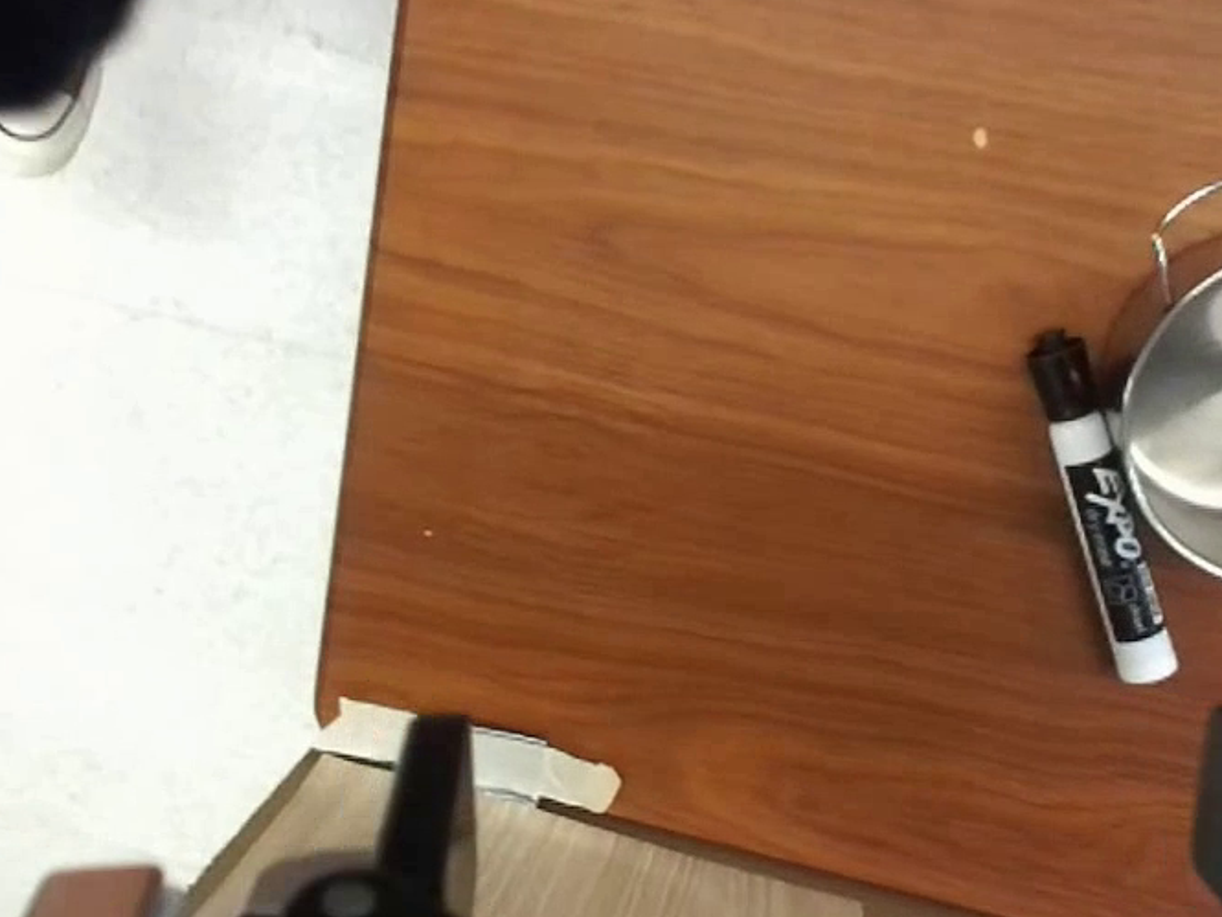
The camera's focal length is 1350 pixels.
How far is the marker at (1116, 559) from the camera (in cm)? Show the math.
Actual size: about 12.4 cm
Edge pixels: (1050, 332), (1152, 683)
Size in the image = sqrt((1152 - 1050)^2 + (683 - 332)^2) = 366 px
Distance = focal length * actual size / size in the image = 1350 * 12.4 / 366 = 45.7 cm
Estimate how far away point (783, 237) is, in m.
0.450
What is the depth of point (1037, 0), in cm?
41.2
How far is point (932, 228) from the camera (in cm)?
44.0
